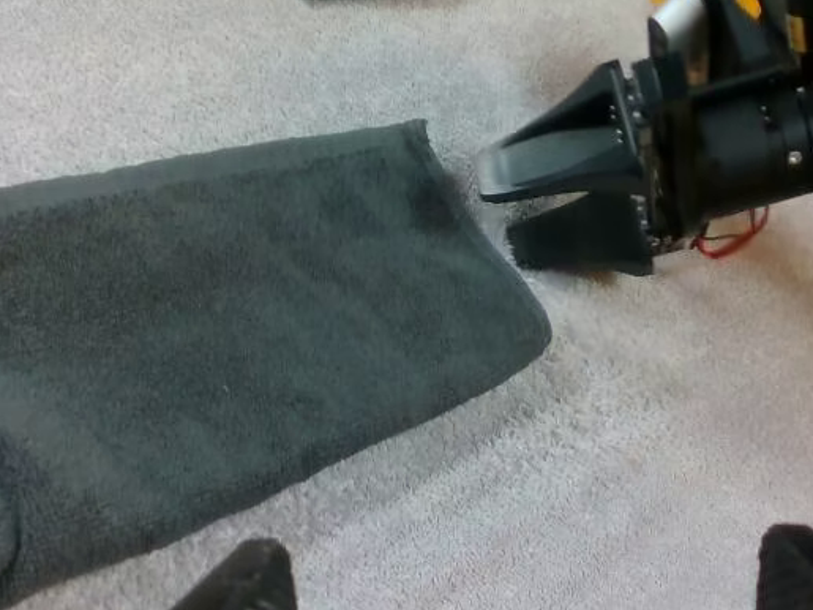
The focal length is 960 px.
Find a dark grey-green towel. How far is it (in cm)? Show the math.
Position in the image: (193, 327)
Opposite edges: (136, 168), (264, 496)
Apparent size = sqrt((264 - 136)**2 + (496 - 168)**2) = 352 px
Real size ~ 14.1 cm
Distance = focal length * real size / apparent size = 960 * 14.1 / 352 = 38.5 cm
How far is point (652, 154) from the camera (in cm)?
38.0
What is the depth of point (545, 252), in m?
0.459
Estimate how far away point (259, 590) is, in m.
0.094
